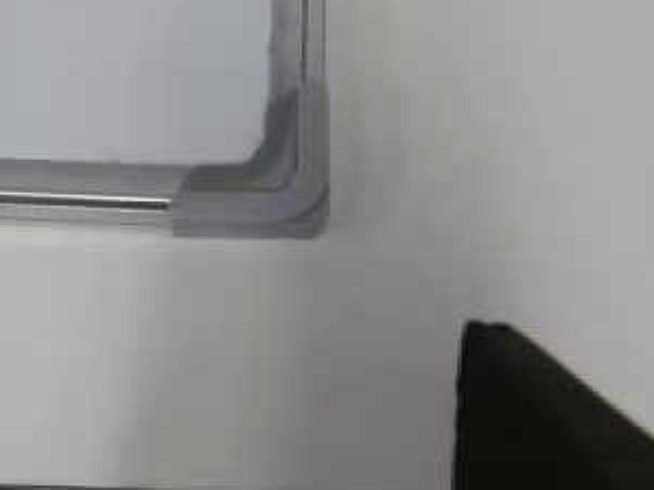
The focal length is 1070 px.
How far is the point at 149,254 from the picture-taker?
0.325 metres

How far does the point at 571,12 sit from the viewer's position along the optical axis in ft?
1.178

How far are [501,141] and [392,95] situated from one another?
0.037 m

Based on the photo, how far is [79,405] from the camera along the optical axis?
1.021 feet

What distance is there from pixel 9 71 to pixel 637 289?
0.205 meters

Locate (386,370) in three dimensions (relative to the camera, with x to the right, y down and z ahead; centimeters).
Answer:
(1.7, 3.6, 32.1)

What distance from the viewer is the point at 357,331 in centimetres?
32.3

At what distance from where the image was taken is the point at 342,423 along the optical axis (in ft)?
1.035

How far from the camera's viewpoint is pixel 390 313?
0.326 m

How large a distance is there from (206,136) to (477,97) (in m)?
0.087

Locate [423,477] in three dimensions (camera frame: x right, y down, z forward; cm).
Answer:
(2.6, 6.5, 31.3)

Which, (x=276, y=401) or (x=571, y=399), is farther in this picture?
(x=276, y=401)

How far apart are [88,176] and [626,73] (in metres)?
0.173

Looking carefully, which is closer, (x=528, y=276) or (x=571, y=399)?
(x=571, y=399)

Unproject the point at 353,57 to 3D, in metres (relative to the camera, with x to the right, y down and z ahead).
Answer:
(0.009, -0.061, 0.349)

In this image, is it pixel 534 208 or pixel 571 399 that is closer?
pixel 571 399

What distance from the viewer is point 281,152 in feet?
1.061

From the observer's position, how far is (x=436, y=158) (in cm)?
34.1

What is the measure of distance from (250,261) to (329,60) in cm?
7.3

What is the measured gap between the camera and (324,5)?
348 millimetres

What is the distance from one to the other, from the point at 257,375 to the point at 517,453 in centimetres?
21.9
